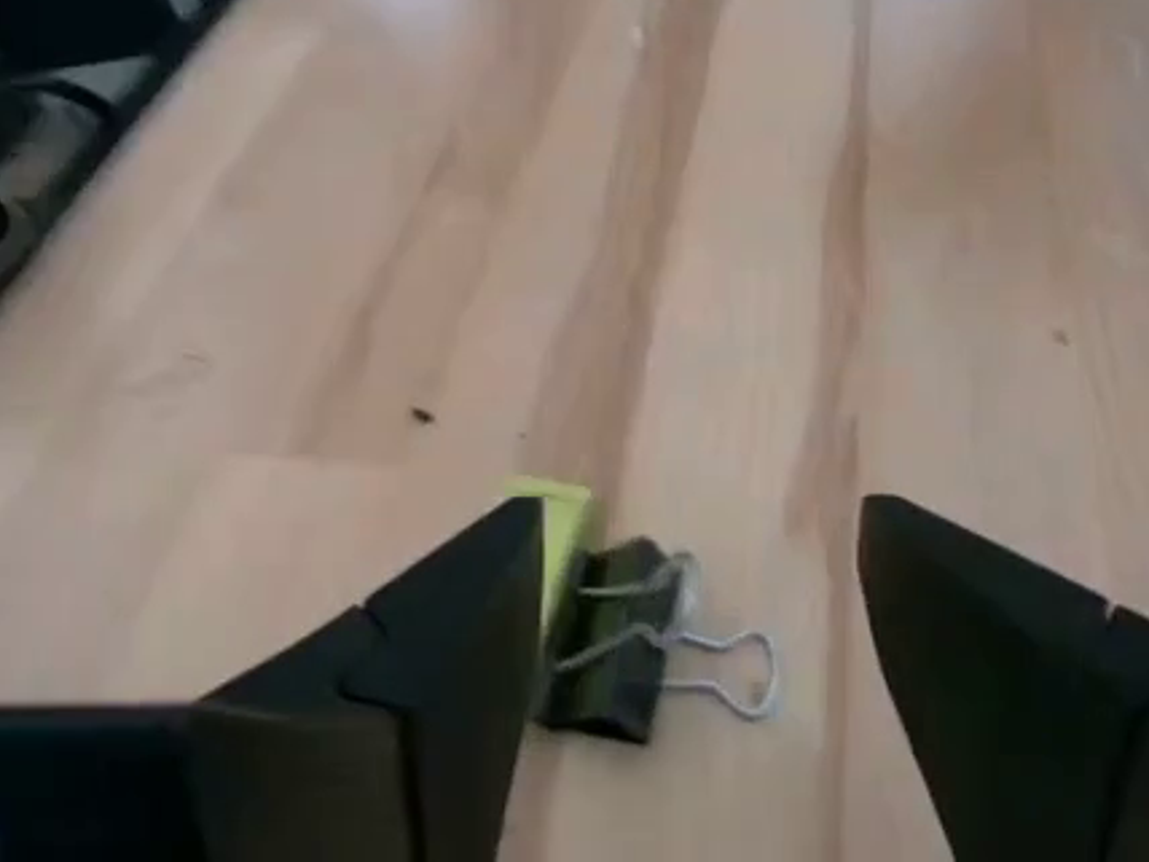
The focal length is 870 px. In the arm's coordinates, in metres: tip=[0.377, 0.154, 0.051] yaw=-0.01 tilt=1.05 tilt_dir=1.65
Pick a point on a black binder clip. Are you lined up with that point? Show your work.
Black binder clip: pixel (626, 616)
Going straight down, the gripper lands at: (725, 689)
Error right in the picture: about -0.016 m
Error up in the picture: about 0.010 m
Picture right, in the arm's axes = (cos(yaw), sin(yaw)) = (cos(-0.01), sin(-0.01)) = (1.000, -0.010)
Picture up, in the arm's axes = (-sin(yaw), cos(yaw)) = (0.010, 1.000)
Move = error right * picture right + error up * picture up = -0.016 * (1.000, -0.010) + 0.010 * (0.010, 1.000) = (-0.016, 0.010) m
Target = tip + move = (0.377, 0.154) + (-0.016, 0.010) = (0.361, 0.164) m
Length of the move = sqrt((-0.016)^2 + 0.010^2) = 0.019 m
Lined up (within 0.02 m)? 0.019 < 0.02, so yes
